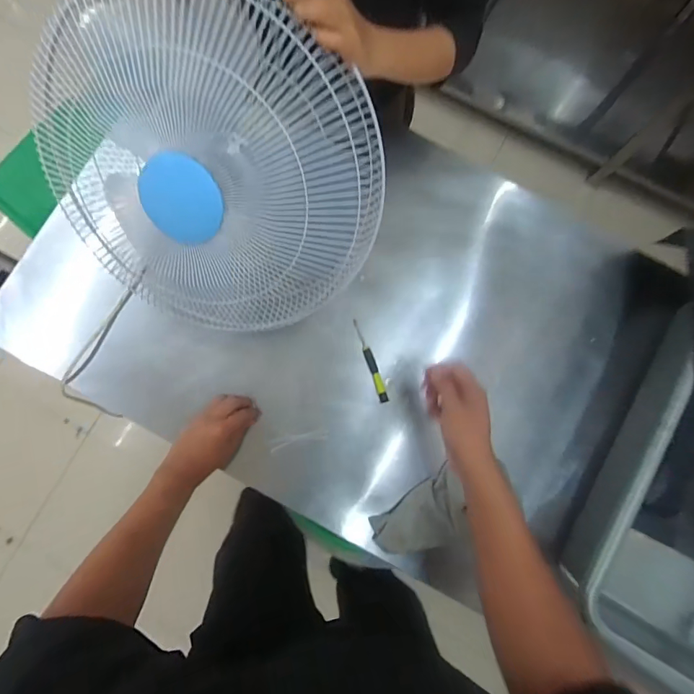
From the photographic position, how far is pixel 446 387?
52.8cm

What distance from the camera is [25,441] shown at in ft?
4.718

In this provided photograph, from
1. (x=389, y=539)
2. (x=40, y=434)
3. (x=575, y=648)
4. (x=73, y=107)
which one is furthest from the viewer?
(x=40, y=434)

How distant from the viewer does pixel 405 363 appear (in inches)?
27.74

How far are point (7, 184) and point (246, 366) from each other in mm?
799

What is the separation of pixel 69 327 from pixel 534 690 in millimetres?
794

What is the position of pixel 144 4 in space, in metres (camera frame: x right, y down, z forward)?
(-0.225, -0.380, 0.477)

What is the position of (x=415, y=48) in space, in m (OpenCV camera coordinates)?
(0.079, -0.344, 0.496)

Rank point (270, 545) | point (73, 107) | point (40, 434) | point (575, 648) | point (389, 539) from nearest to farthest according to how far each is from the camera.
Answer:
point (575, 648), point (73, 107), point (389, 539), point (270, 545), point (40, 434)

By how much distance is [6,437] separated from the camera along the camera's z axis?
1.429 m

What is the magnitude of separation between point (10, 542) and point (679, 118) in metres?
2.695

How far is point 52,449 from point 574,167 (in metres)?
2.154

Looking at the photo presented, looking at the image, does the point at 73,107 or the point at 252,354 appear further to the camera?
the point at 252,354

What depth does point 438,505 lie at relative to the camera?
0.667m

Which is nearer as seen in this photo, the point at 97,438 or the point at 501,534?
the point at 501,534

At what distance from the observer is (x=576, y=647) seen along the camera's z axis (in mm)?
427

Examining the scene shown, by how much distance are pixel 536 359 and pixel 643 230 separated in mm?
1122

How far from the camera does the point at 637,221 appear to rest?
153.7 cm

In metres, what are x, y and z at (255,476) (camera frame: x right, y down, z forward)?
(-0.148, 0.210, 0.696)

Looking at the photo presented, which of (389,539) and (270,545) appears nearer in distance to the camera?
(389,539)

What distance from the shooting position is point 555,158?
163.2cm

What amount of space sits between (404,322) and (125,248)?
0.445m

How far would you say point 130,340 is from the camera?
0.698m
